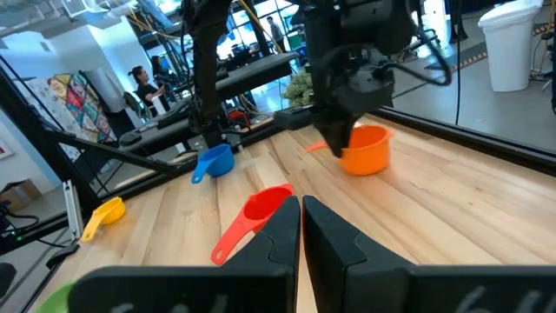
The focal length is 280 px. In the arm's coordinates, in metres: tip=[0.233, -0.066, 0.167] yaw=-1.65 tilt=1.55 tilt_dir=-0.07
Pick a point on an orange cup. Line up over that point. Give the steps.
Orange cup: at (366, 155)
Going straight down, the gripper lands: below the picture
Offset right in the picture ≈ 0.084 m
Offset up in the picture ≈ 0.301 m
Picture right, in the arm's axes = (cos(yaw), sin(yaw)) = (cos(-1.65), sin(-1.65)) = (-0.079, -0.997)
Picture up, in the arm's axes = (-sin(yaw), cos(yaw)) = (0.997, -0.079)
Move = offset right · picture right + offset up · picture up = 0.084 · (-0.079, -0.997) + 0.301 · (0.997, -0.079) = (0.293, -0.108) m
New position = tip + move = (0.233, -0.066) + (0.293, -0.108) = (0.526, -0.174) m
Length of the move = √(0.293² + (-0.108)²) = 0.312 m
Lined up before moving (within 0.02 m)? 0.312 ≥ 0.02, so no
